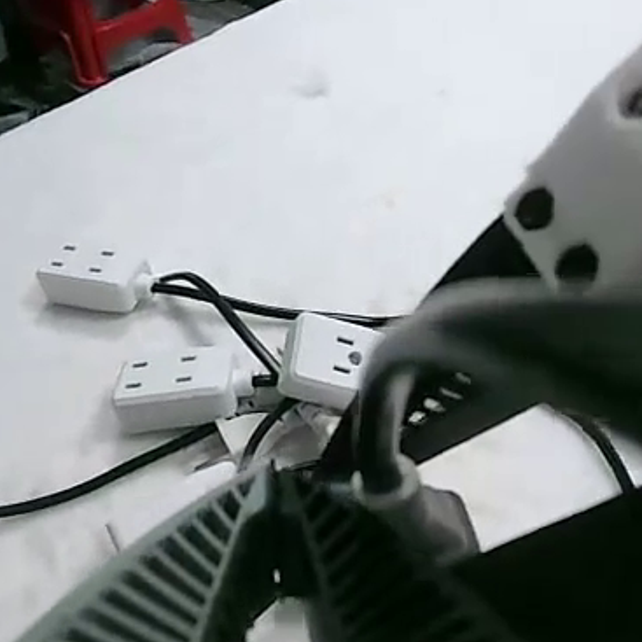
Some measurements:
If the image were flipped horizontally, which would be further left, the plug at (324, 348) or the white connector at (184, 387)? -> the plug
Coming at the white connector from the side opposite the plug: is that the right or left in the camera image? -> left
